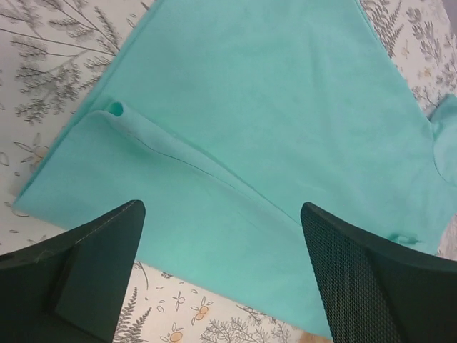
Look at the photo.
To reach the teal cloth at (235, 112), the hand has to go right.
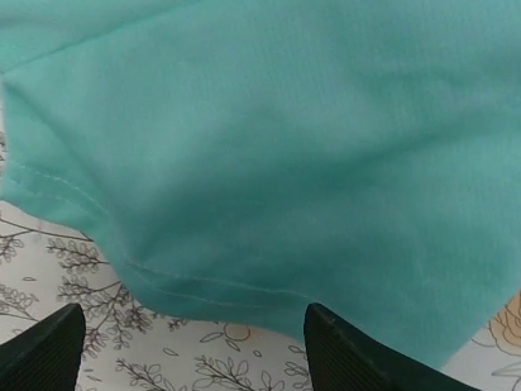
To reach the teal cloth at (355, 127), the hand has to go right.
